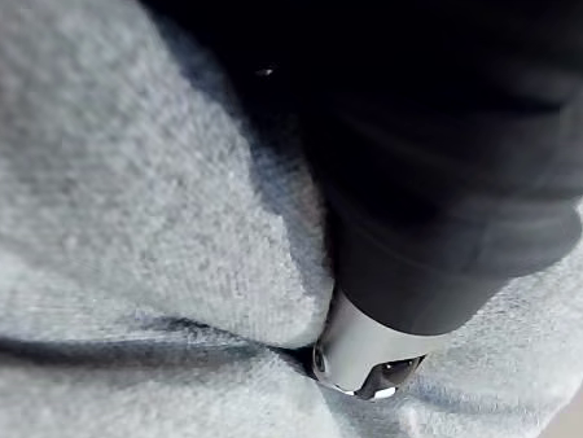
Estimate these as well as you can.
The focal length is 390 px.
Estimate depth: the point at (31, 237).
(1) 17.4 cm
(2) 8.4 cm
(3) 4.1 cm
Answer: (2) 8.4 cm
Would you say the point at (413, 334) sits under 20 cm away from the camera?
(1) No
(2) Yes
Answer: (2) Yes
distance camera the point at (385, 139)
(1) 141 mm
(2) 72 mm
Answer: (2) 72 mm
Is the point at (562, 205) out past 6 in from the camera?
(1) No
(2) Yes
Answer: (1) No
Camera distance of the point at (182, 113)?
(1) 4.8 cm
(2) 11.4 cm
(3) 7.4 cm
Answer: (3) 7.4 cm
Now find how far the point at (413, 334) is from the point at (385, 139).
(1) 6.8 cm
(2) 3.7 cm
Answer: (2) 3.7 cm
